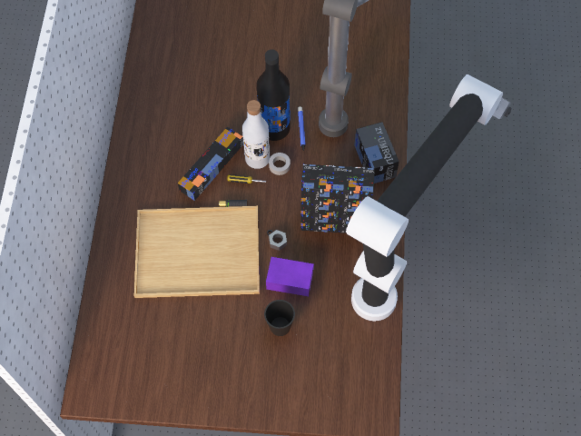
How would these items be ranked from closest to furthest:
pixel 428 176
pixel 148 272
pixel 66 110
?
pixel 428 176 → pixel 66 110 → pixel 148 272

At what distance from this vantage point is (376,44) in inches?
97.53

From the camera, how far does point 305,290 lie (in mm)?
2140

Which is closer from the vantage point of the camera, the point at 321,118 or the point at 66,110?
the point at 66,110

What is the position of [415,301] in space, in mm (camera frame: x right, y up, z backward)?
(370, -246, -2852)

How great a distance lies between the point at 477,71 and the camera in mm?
3212

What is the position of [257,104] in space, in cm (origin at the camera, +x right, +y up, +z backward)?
(-7.3, 25.0, -212.5)

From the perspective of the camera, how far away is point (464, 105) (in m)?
1.954

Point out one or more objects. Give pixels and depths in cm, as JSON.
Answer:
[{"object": "block", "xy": [290, 276], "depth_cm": 214.5}]

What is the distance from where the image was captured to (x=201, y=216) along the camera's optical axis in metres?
2.258

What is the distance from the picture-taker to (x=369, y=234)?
1688mm

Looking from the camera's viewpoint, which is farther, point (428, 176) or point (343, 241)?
point (343, 241)

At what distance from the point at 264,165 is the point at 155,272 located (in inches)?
14.56

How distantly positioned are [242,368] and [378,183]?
552 millimetres

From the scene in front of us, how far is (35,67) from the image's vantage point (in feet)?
6.034

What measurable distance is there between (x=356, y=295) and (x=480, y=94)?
1.693 feet

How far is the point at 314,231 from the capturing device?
2242 mm

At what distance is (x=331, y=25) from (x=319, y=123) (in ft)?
1.302
